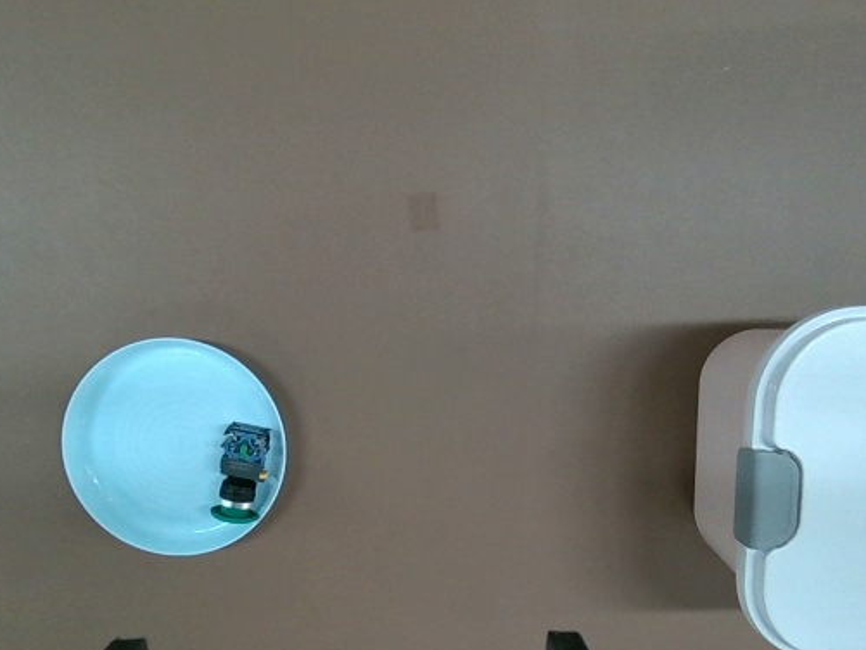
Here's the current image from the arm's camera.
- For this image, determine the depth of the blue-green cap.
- 0.550 m
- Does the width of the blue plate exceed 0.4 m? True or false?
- False
